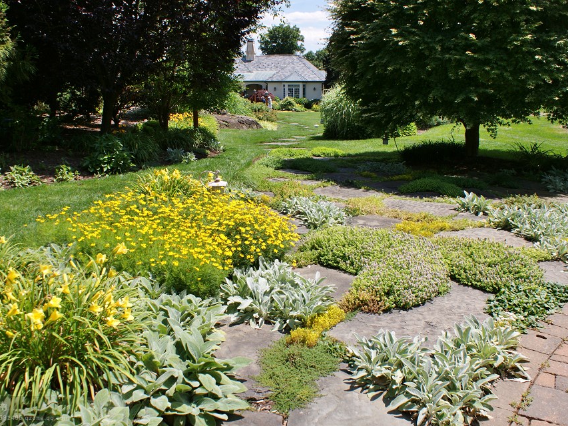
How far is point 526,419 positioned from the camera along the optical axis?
2615mm

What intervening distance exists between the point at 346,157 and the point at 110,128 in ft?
19.8

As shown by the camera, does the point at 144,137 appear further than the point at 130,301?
Yes

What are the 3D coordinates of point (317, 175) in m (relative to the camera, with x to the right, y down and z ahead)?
(0.67, -0.75, 9.47)

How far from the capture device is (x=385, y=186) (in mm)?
8817

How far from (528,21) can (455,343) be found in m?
7.96

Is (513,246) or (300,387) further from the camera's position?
(513,246)

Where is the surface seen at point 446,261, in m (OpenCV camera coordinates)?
(1.59, 0.48, 4.63)

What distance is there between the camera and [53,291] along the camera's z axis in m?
2.93

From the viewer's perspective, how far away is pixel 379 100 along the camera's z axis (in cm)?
1014

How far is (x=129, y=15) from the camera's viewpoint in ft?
31.4

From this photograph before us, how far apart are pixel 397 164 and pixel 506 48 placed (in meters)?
3.27

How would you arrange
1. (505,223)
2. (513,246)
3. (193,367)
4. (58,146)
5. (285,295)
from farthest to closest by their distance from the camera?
(58,146) > (505,223) > (513,246) > (285,295) > (193,367)

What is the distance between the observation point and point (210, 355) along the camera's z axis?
115 inches

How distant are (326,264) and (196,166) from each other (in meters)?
5.66

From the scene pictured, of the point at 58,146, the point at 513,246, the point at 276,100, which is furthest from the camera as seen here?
the point at 276,100

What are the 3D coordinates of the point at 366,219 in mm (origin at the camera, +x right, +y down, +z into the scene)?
(1121, 86, 6427)

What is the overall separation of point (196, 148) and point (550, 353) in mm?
9976

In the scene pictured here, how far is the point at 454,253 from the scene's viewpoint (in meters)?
4.80

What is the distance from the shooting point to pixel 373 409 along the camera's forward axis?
2691 mm

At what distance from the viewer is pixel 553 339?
3442 millimetres

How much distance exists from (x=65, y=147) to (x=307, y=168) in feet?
16.9

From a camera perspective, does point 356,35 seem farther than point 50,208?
Yes
